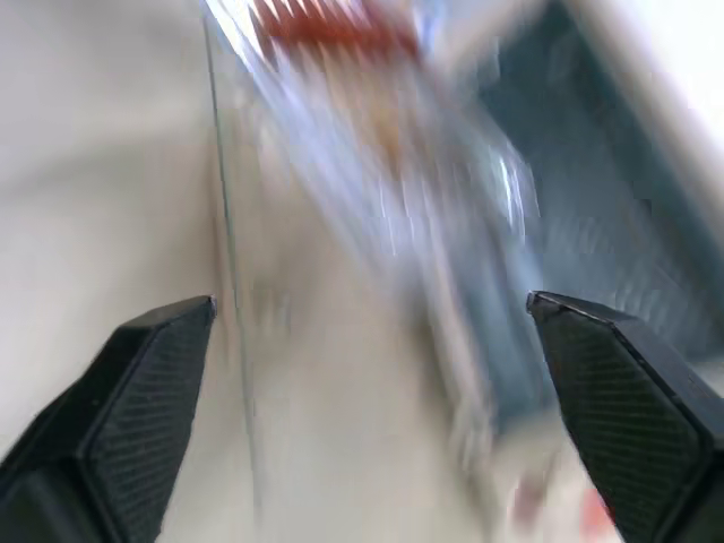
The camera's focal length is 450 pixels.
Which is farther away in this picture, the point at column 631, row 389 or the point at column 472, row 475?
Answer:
the point at column 472, row 475
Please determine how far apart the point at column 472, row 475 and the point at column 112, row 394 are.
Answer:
around 0.236 m
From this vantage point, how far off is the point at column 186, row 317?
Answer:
around 0.087 m
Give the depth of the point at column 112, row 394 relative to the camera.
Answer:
around 0.062 m
